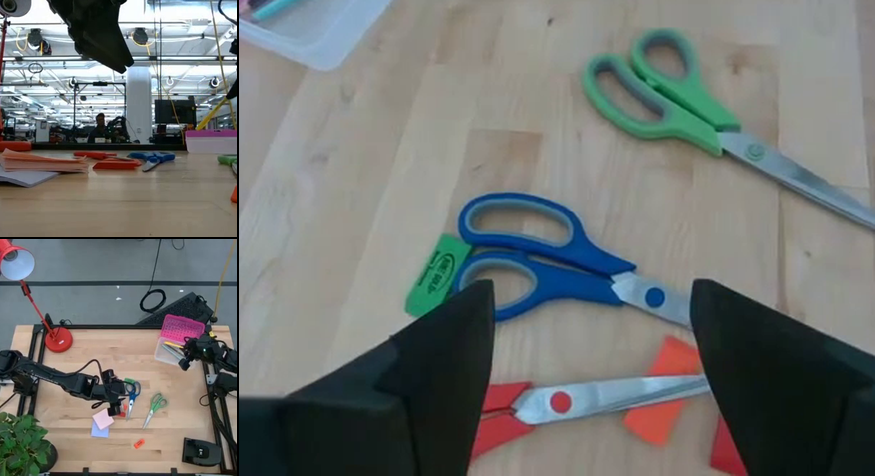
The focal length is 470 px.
Distance of the red scissors at <579, 396> from the gripper fingertips? (Unit: millimeters)
Answer: Estimated at 131 millimetres.
What's the forward offset of the green eraser at <437, 278> from the fingertips along the tool axis? (Unit: millimeters)
Answer: It's 136 millimetres.
gripper to the green eraser at <437, 278>: go left or go right?
Answer: That's left.
